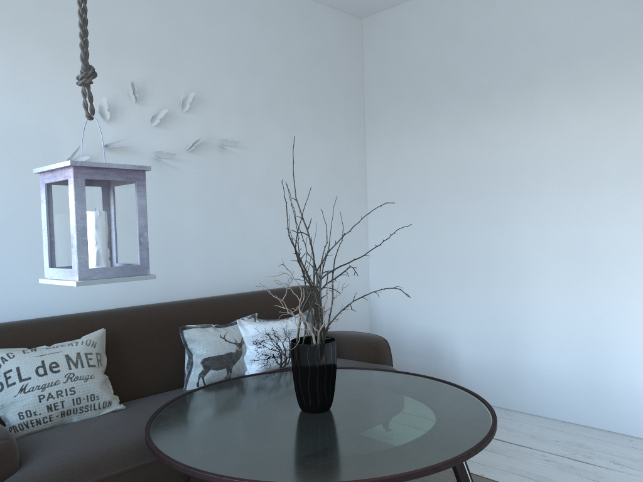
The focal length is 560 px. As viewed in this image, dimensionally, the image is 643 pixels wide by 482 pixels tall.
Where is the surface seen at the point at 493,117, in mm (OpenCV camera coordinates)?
(1103, -855, 3564)

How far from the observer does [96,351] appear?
243 centimetres

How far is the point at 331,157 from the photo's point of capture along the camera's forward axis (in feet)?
13.3

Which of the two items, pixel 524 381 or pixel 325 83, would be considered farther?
pixel 325 83

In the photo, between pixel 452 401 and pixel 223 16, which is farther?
pixel 223 16

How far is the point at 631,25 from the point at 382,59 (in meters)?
1.71

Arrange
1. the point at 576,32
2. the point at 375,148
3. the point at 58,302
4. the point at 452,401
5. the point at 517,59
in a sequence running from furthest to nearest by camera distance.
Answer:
the point at 375,148
the point at 517,59
the point at 576,32
the point at 58,302
the point at 452,401

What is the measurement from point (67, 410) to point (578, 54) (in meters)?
3.19

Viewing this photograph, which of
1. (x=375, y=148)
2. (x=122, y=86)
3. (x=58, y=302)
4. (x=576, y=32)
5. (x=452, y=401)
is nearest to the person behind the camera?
(x=452, y=401)

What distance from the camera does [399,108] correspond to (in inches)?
161

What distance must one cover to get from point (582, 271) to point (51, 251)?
2821mm

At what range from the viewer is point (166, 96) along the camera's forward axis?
3.11 m

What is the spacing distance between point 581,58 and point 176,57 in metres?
2.30

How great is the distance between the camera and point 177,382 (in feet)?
9.25

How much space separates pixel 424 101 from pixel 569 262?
1.49 metres

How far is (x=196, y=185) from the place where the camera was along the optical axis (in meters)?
3.25

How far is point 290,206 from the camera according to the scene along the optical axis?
377cm

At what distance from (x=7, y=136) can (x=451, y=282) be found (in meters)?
2.77

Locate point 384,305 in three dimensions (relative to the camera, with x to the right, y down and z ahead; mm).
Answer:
(484, 415, 4269)

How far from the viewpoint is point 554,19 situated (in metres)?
3.27

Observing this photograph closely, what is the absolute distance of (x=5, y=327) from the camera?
7.72ft

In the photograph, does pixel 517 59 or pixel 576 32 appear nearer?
pixel 576 32

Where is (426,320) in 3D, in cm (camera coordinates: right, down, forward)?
(75, 50, 400)
